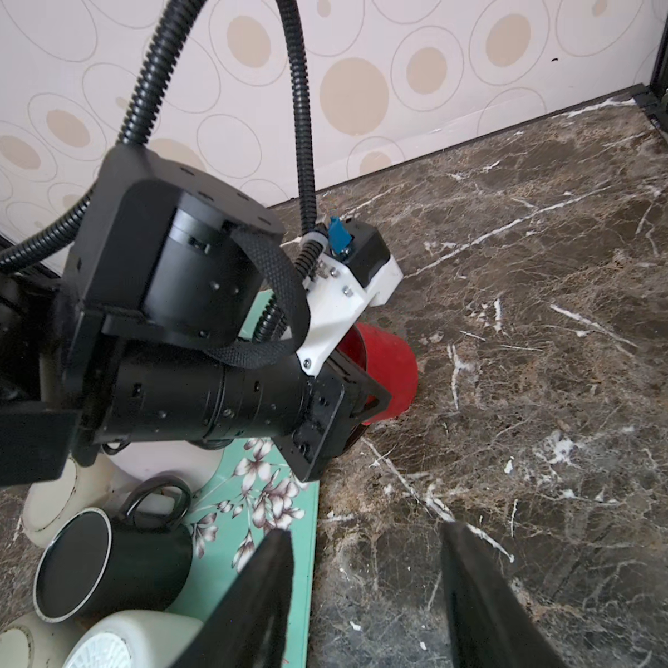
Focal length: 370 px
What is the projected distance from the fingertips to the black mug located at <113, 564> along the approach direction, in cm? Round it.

13 cm

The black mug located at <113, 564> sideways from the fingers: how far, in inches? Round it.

left: 8 in

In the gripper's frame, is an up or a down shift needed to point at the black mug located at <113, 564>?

down

